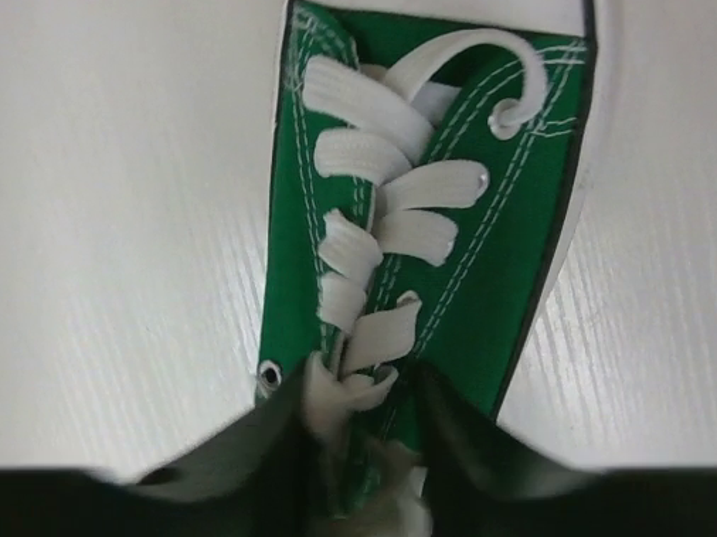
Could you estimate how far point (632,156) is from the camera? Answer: 163 mm
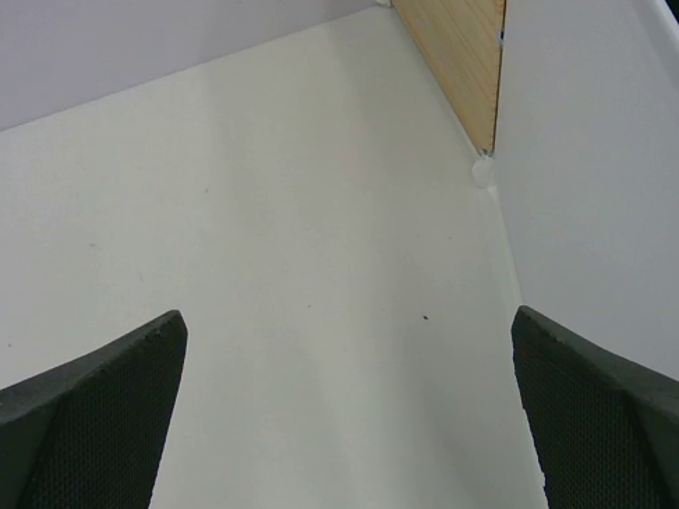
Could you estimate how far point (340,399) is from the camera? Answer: 445 mm
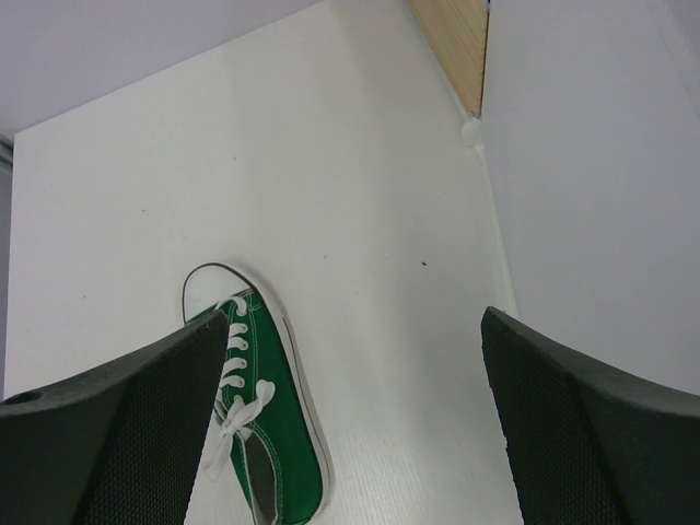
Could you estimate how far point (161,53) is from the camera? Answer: 587 mm
